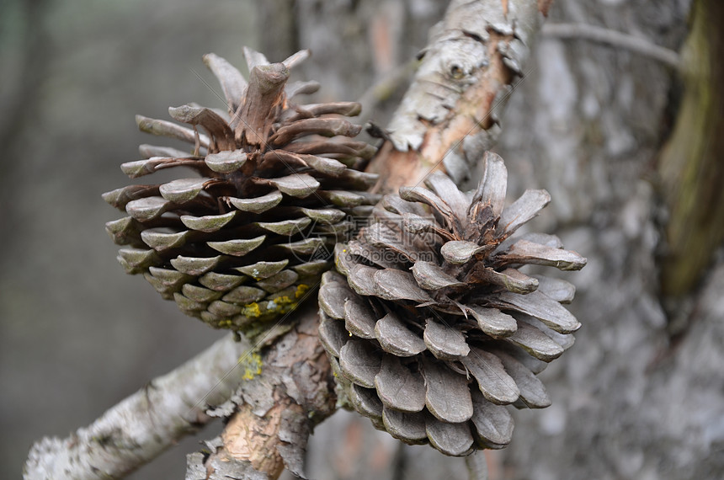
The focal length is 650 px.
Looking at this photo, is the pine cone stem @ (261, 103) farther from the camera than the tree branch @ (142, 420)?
no
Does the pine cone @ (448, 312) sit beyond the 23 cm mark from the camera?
no
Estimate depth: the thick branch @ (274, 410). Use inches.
7.0 in
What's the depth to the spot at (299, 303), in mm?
181 mm
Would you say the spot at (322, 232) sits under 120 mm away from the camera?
no
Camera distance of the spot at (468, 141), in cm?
19.4 cm
